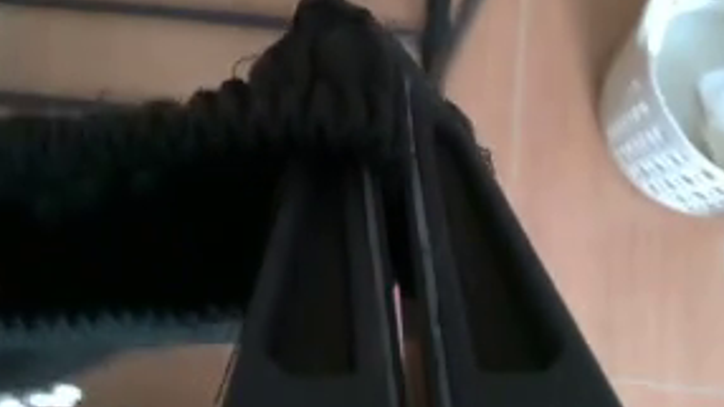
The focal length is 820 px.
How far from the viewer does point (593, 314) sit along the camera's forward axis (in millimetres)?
1242

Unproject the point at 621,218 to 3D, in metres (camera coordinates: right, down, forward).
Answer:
(0.387, 0.021, 1.258)

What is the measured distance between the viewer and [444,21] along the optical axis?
1245 millimetres

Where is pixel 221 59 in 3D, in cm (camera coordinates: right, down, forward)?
(-22.0, -22.5, 126.0)

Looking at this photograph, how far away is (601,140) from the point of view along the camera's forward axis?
4.166 feet

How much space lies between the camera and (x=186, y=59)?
1.259 m

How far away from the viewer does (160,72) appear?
1255mm

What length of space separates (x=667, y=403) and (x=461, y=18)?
681 mm

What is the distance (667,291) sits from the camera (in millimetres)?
1250

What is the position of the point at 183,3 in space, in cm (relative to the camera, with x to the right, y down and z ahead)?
(-28.3, -31.7, 127.0)

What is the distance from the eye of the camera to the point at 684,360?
1.241 meters

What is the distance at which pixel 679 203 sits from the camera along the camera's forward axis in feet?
3.910

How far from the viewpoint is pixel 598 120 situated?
1.273 metres
